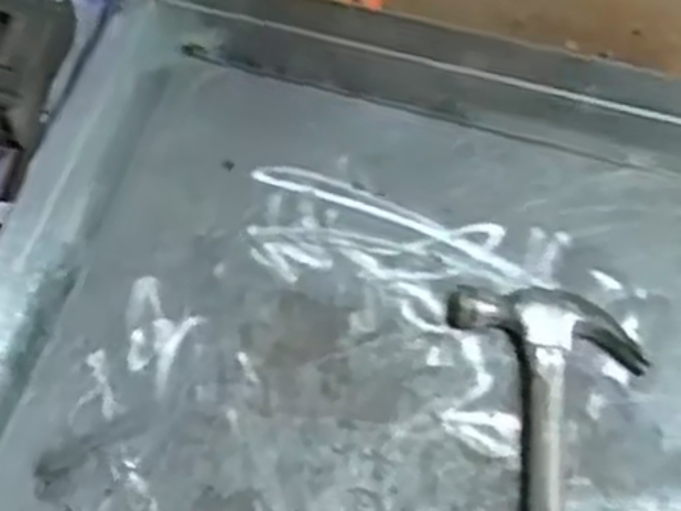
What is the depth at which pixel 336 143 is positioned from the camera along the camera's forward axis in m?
0.86

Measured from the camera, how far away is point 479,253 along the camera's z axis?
832 mm

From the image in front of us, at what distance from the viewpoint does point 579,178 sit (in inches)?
33.19

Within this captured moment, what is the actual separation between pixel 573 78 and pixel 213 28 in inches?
12.63

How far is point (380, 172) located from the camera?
0.85 m

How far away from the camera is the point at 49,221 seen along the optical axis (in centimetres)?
85.3

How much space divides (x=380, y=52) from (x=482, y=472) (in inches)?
14.36

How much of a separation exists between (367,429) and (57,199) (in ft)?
1.03

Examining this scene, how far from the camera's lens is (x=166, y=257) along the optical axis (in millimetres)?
836

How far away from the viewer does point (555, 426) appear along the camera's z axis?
73.9 centimetres

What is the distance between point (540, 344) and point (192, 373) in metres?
0.25

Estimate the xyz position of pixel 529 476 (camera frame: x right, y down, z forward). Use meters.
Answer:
(0.126, 0.149, 0.733)

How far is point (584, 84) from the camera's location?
868mm

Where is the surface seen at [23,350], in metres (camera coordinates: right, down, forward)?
(-0.243, 0.073, 0.787)

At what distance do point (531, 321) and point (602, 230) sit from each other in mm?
108

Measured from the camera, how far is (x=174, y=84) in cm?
88.9

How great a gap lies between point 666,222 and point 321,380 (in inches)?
11.26

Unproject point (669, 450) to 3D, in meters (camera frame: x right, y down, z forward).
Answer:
(0.224, 0.134, 0.759)
